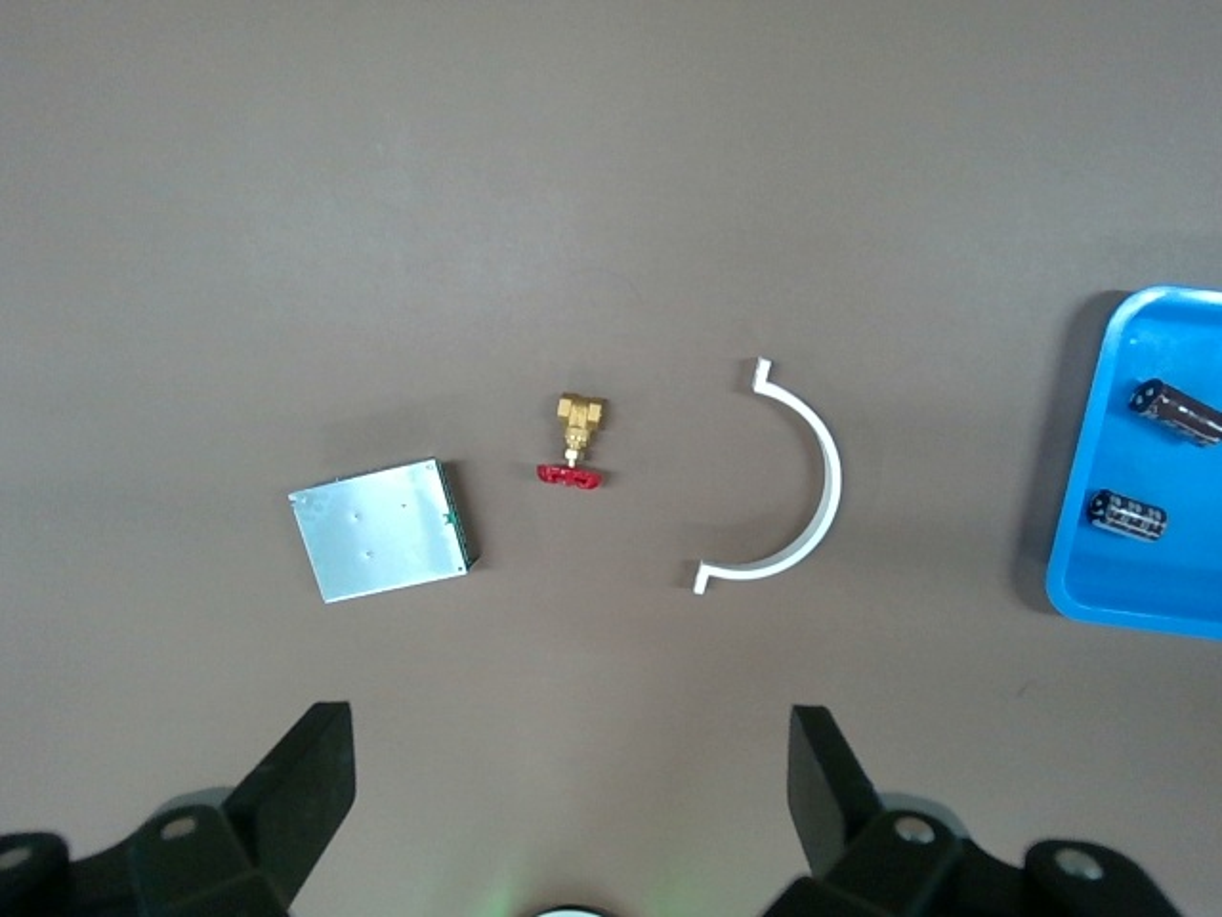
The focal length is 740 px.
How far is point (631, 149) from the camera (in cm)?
57.1
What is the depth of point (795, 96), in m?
0.556
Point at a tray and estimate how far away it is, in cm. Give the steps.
Location: (1110, 577)
Edges: (1134, 295), (1134, 627)
Span in the image = 627 - 295 = 332 px
Real span: about 26.0 cm
Depth = focal length * real span / span in the image = 740 * 26.0 / 332 = 58.0 cm
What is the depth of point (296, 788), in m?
0.124
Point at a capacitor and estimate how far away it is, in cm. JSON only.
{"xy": [1114, 511], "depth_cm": 57.0}
